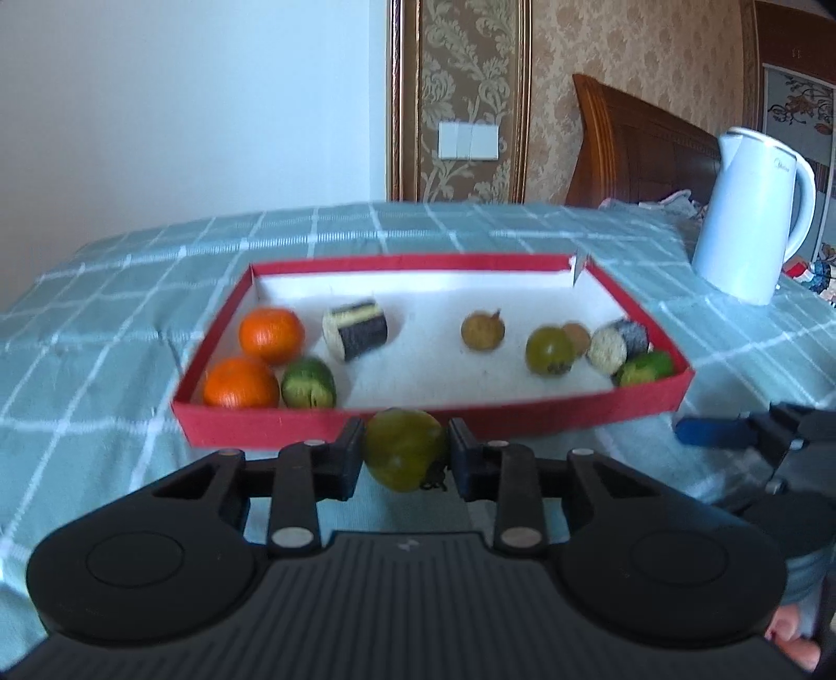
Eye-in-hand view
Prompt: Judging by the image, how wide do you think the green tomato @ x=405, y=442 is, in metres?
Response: about 0.027 metres

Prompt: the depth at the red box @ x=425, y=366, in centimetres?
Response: about 25.9 centimetres

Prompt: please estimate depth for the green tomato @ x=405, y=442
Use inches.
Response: about 5.0 inches

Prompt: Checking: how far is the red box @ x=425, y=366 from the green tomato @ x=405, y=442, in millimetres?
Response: about 132 millimetres

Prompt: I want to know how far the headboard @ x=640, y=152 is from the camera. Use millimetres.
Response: about 1060 millimetres

